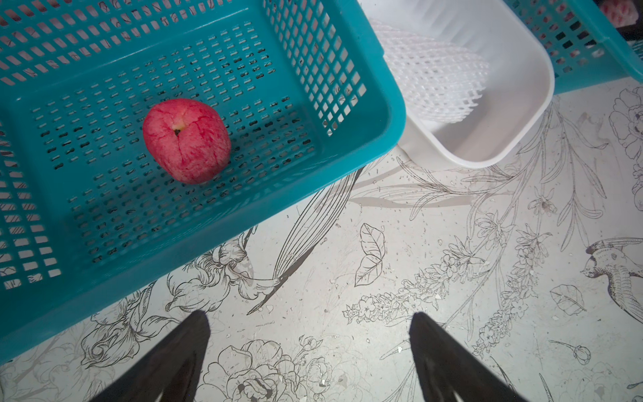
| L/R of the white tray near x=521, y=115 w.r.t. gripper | right |
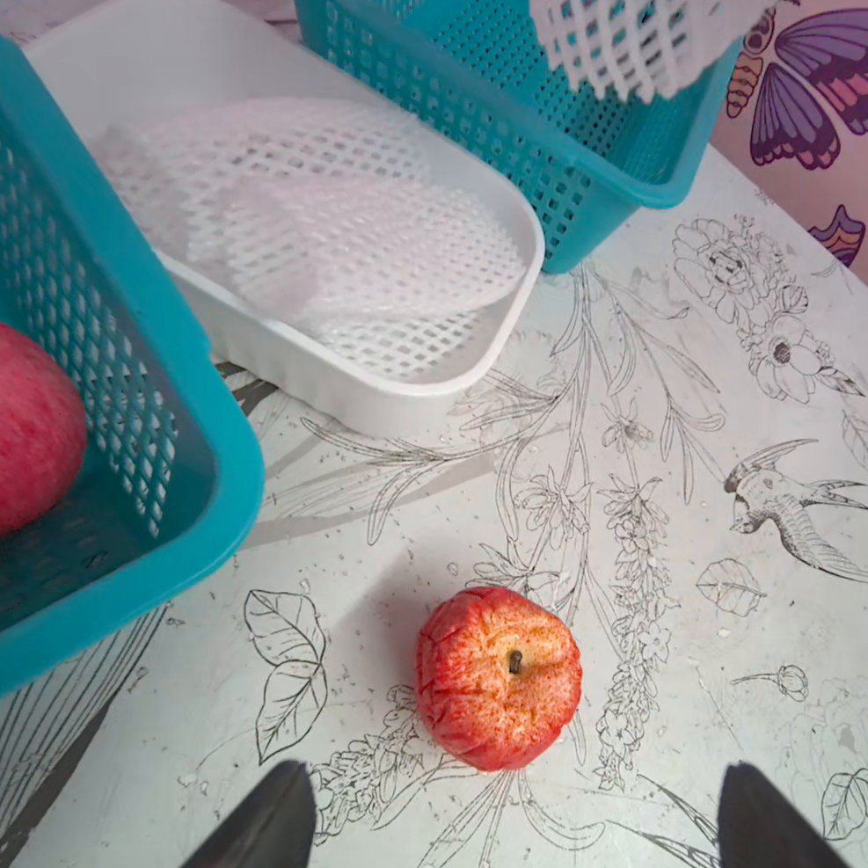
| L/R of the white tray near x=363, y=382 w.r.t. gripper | left |
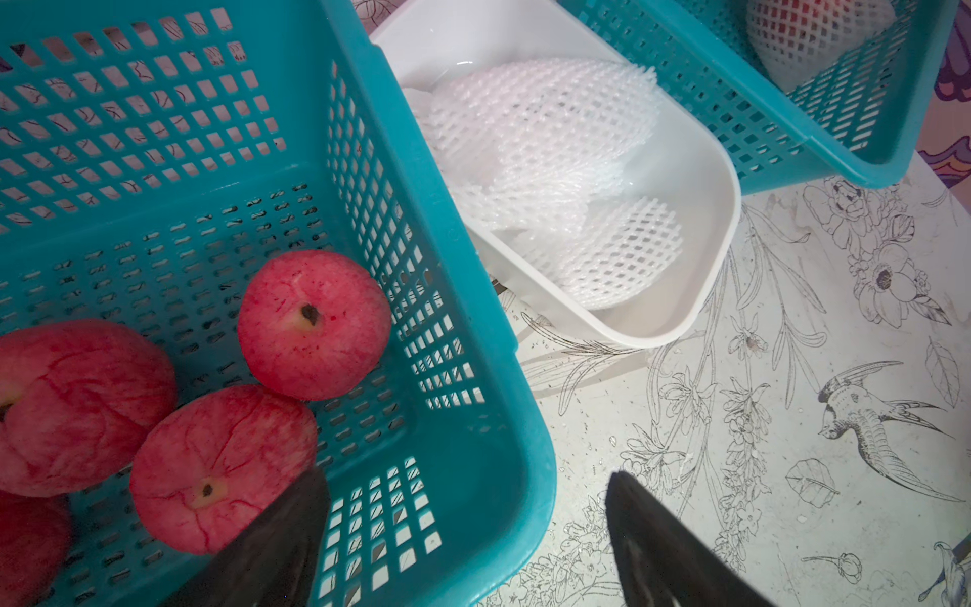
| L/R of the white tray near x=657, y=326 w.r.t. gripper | right |
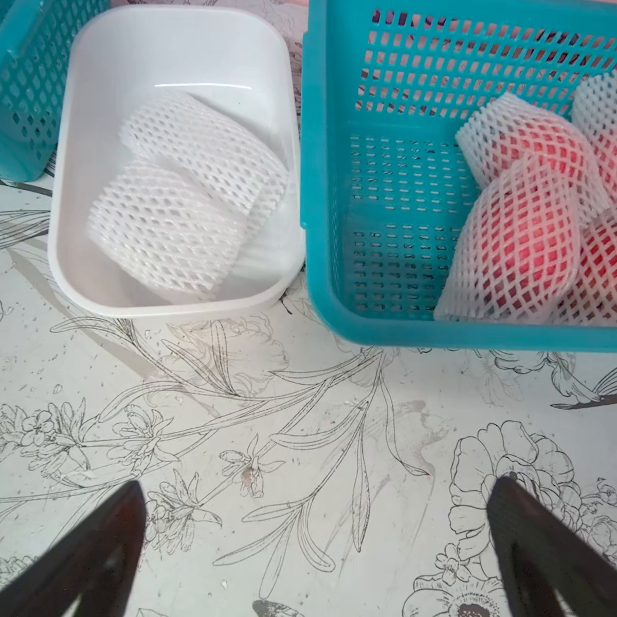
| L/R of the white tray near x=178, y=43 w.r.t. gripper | left |
